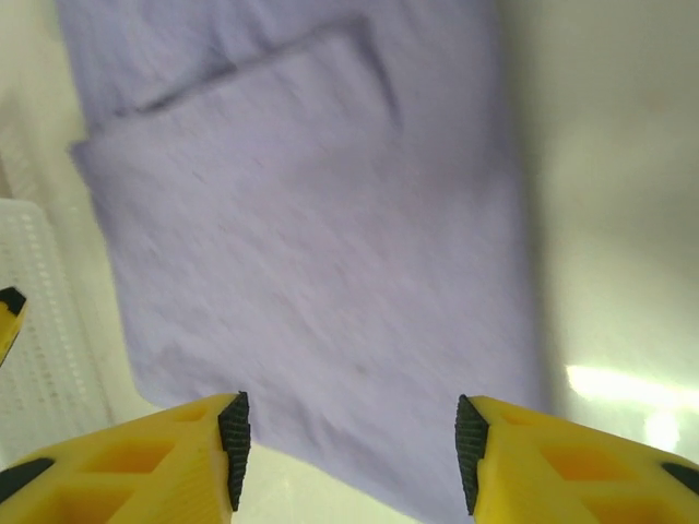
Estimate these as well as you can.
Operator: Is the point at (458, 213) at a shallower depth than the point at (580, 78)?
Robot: no
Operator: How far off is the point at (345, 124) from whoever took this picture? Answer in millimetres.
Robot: Close to 167 mm.
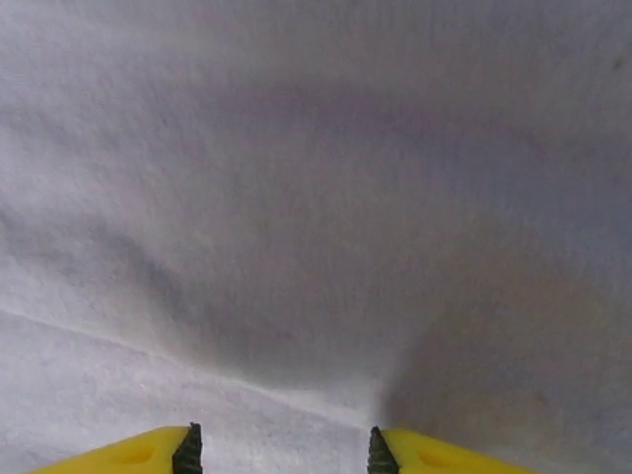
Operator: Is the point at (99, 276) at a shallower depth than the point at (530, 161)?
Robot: no
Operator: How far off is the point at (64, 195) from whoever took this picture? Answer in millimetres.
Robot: Close to 107 mm.
